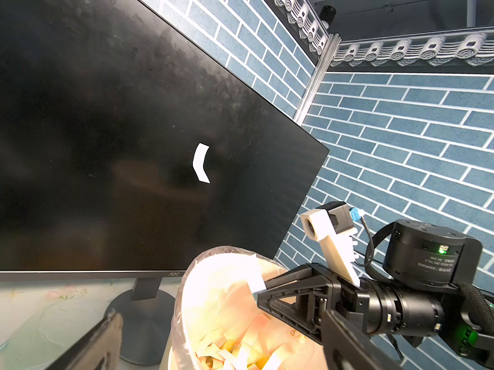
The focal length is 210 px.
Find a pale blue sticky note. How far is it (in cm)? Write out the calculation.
Pixel: (201, 164)
Endpoints: (200, 143), (201, 181)
Size in pixels = sqrt((201 - 200)**2 + (181 - 143)**2) = 38 px
Real size ~ 6.2 cm
Distance = focal length * real size / size in pixels = 210 * 6.2 / 38 = 34.3 cm
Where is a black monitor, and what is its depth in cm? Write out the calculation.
Pixel: (76, 144)
Endpoints: (59, 278), (163, 19)
Size in pixels = sqrt((163 - 59)**2 + (278 - 19)**2) = 279 px
Real size ~ 35.9 cm
Distance = focal length * real size / size in pixels = 210 * 35.9 / 279 = 27.0 cm
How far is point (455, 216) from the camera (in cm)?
52.3
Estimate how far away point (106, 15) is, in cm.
22.0
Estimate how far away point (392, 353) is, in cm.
55.2
